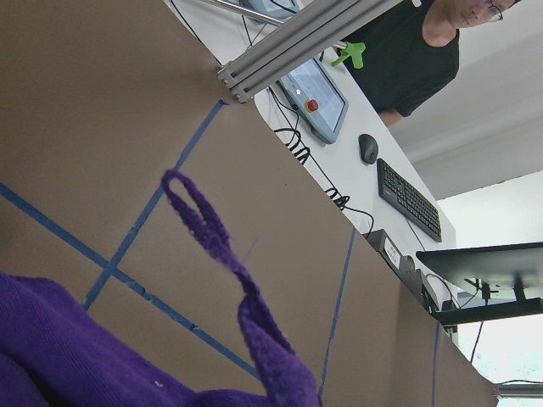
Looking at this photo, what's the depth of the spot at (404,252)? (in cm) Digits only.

123.3

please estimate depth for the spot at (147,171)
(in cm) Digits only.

51.0

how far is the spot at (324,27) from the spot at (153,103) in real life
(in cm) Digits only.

26.1

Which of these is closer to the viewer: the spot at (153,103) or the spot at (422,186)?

spot at (153,103)

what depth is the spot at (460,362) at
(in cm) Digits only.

106.8

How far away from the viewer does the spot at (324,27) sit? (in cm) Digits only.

54.8

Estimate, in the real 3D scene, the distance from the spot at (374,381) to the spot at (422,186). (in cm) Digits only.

95.6

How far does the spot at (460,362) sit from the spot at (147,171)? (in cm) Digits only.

99.4

